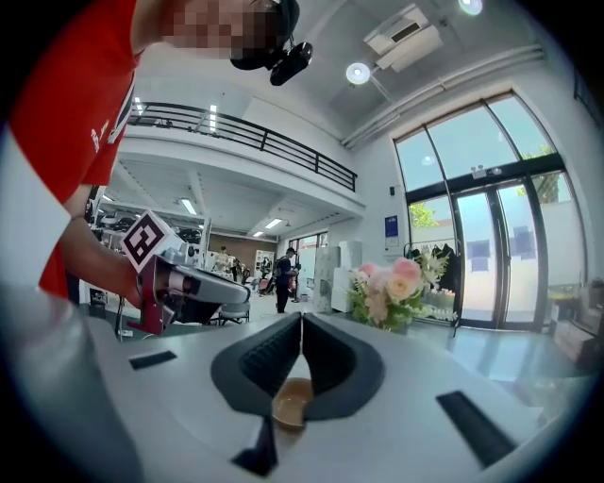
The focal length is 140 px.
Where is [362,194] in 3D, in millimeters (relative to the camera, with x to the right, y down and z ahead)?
(1613, -1274, 3525)

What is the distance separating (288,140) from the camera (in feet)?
8.858

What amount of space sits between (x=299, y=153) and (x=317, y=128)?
4.850 feet

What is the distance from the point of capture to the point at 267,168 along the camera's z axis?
2213 millimetres

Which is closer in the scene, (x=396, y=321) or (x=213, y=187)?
(x=396, y=321)

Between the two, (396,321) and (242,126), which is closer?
(396,321)

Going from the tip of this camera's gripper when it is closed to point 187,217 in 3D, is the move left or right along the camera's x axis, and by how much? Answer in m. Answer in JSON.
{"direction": "left", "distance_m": 1.793}

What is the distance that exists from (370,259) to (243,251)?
5.338 m

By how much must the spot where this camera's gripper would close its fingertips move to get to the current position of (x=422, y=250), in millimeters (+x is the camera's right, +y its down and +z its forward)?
(2229, 97, 2070)

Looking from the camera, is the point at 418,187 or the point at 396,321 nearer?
the point at 396,321

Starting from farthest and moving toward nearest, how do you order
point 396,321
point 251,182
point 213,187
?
point 213,187, point 251,182, point 396,321

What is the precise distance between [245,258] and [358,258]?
4.999 metres

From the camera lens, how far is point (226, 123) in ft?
6.916

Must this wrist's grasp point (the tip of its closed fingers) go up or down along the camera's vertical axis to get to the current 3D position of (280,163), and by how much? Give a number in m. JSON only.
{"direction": "up", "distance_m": 1.419}

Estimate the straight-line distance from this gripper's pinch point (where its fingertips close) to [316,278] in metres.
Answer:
4.146

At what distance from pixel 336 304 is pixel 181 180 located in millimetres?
4626

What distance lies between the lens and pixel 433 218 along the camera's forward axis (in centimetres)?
225.3

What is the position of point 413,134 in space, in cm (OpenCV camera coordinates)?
(286.0, -278.0, 255.4)

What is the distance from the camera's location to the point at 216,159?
5.840 ft

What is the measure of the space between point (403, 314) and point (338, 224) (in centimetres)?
415.9

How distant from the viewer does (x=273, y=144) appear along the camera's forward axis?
2.641 m

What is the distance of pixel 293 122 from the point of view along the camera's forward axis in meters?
3.113

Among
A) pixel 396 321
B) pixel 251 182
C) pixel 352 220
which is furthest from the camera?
pixel 352 220

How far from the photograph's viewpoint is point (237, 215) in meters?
4.626

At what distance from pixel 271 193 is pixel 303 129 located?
2011 mm

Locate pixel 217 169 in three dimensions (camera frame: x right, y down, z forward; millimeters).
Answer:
(-1300, -1120, 1844)

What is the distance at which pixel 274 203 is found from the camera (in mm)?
3611
